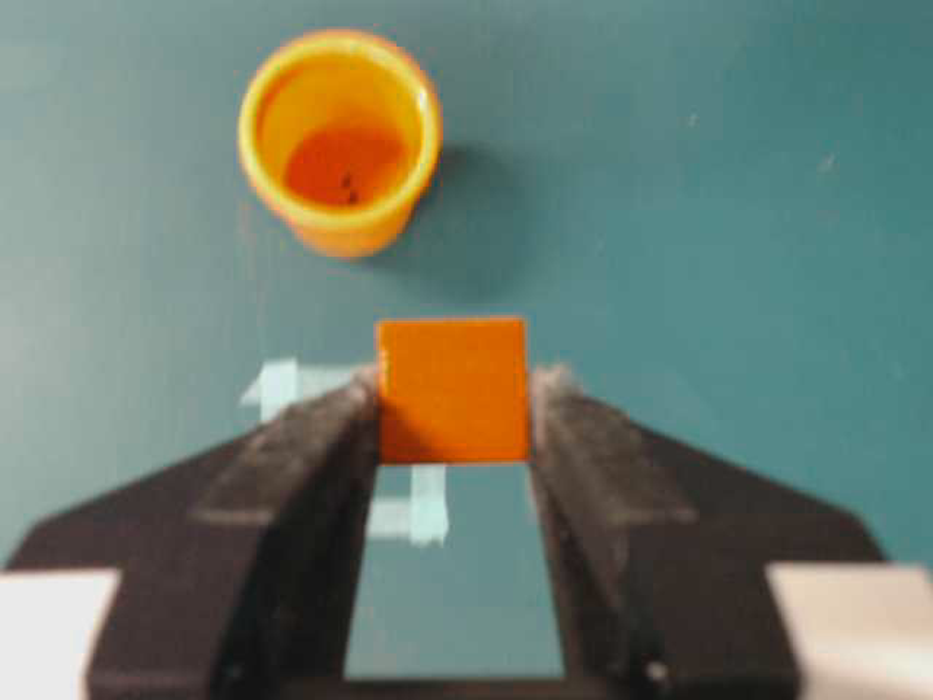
Before the grasp: does the small orange block at pixel (454,388) fit within a 4 centimeters grip aperture? (Y/N) Y
